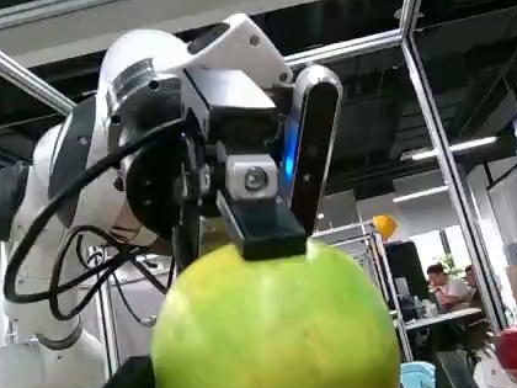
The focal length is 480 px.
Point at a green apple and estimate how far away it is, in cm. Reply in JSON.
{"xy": [276, 351], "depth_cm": 10.9}
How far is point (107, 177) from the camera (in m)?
0.34
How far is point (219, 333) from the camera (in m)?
0.11
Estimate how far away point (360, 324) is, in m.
0.12
